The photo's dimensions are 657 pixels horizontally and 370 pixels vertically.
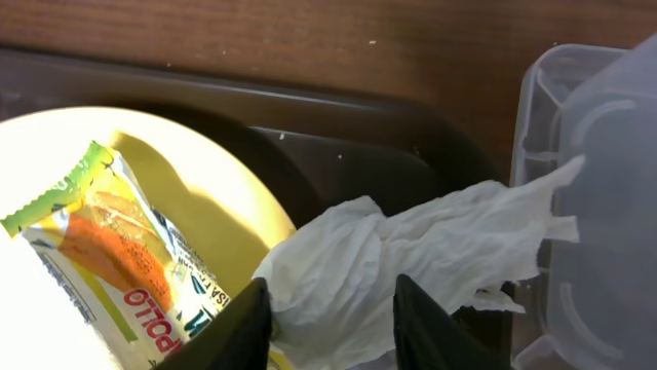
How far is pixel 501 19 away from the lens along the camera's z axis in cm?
15.2

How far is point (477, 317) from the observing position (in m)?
0.127

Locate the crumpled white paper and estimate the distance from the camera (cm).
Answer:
(412, 256), 9.5 cm

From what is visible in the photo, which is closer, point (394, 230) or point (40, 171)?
point (394, 230)

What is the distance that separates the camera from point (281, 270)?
3.64 inches

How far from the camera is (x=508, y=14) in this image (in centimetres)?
15.2

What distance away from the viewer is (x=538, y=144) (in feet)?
0.450

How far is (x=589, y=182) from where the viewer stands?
133mm

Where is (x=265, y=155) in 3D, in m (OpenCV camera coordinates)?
(-0.025, -0.012, 0.142)

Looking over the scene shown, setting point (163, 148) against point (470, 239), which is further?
point (163, 148)

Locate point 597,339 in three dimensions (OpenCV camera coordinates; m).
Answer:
(0.100, 0.057, 0.121)

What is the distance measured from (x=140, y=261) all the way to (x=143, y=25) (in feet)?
0.362

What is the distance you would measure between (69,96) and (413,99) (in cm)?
15.4

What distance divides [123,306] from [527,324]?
0.483ft

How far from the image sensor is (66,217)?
4.99 inches

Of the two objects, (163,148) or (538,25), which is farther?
(538,25)

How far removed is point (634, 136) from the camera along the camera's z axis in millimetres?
136

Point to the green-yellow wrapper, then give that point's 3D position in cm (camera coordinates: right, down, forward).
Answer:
(113,247), at (-8.0, 2.4, 12.5)

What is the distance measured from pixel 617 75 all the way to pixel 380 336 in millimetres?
147
